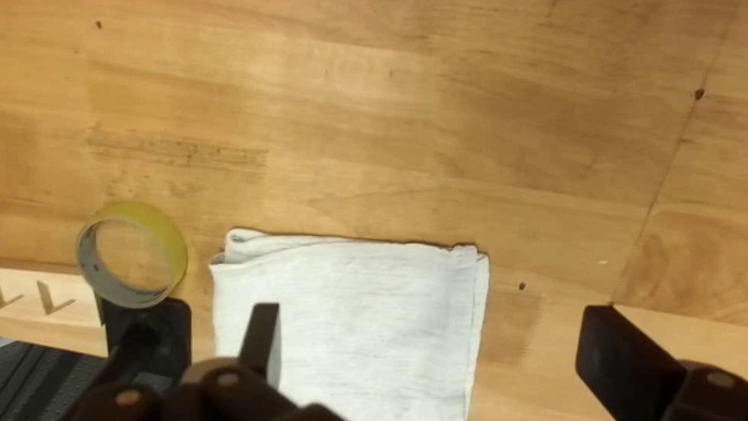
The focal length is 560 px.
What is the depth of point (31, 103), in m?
0.411
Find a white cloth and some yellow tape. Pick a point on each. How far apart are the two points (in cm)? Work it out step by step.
White cloth: at (382, 302), depth: about 43.0 cm
Yellow tape: at (135, 214), depth: about 42.2 cm
Difference across the image: about 19.9 cm
Depth difference = 43.0 - 42.2 = 0.8 cm
Distance = sqrt(difference across the image^2 + depth difference^2) = sqrt(19.9^2 + 0.8^2) = 19.9 cm
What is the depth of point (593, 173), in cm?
36.6
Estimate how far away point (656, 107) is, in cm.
34.2
